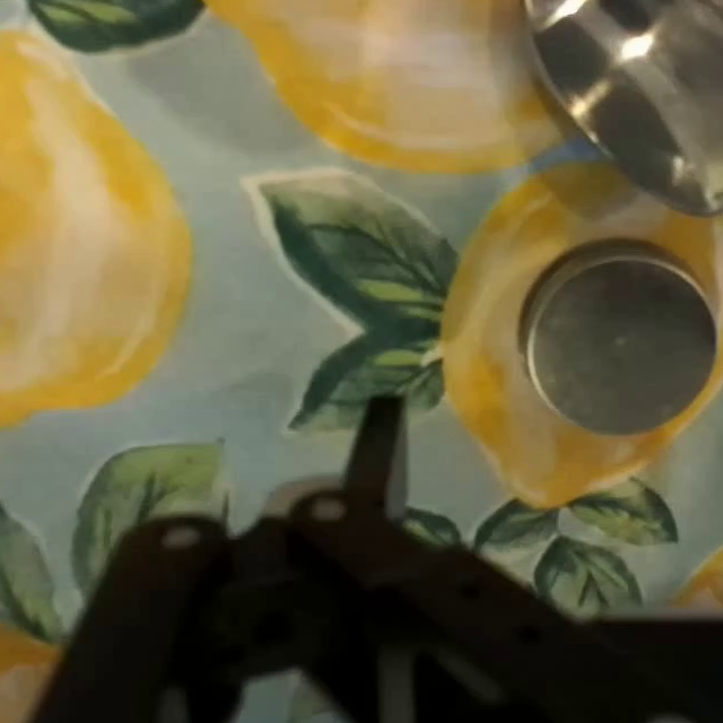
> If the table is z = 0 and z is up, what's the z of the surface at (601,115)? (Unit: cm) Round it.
2
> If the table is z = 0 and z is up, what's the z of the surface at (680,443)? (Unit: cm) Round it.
0
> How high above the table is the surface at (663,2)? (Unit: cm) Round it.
2
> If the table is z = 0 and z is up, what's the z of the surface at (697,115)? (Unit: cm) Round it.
2
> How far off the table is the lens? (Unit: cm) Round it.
18
